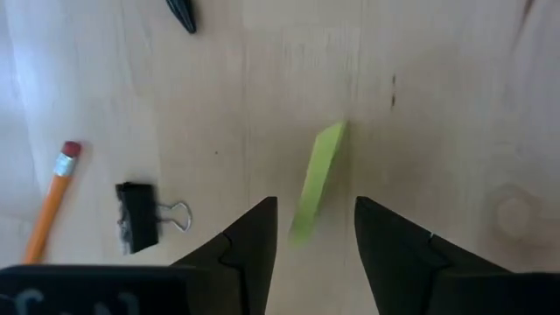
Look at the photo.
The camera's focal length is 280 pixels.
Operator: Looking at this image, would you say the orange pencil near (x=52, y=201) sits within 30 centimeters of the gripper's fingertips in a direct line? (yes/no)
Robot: Yes
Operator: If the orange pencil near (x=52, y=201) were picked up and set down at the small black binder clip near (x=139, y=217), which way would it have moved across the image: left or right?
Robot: right
